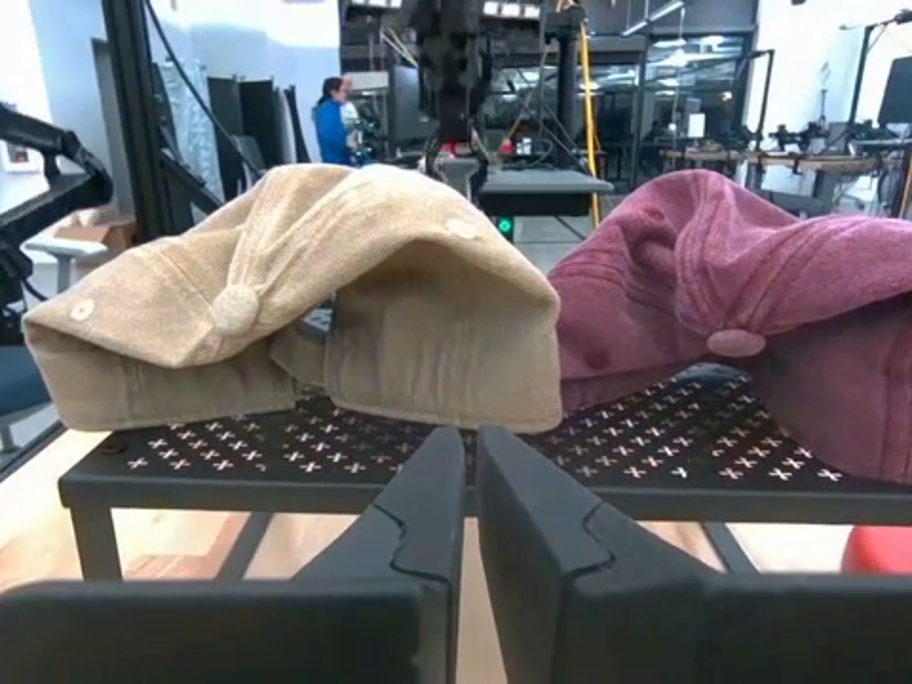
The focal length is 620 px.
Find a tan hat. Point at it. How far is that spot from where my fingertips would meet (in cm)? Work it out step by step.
Where the fingertips would meet: pixel (473, 450), depth ≈ 10.9 cm
Tan hat: pixel (171, 342), depth ≈ 21.3 cm
Forward = object depth - fingertip depth = 21.3 - 10.9 = 10.4 cm
Right of the fingertips ≈ -9.4 cm
Down from the fingertips ≈ -1.9 cm
Distance = √(forward² + right² + down²) = √(10.4² + (-9.4)² + (-1.9)²) = 14.1 cm
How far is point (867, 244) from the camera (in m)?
0.18
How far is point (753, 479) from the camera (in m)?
0.21
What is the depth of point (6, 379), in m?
1.46
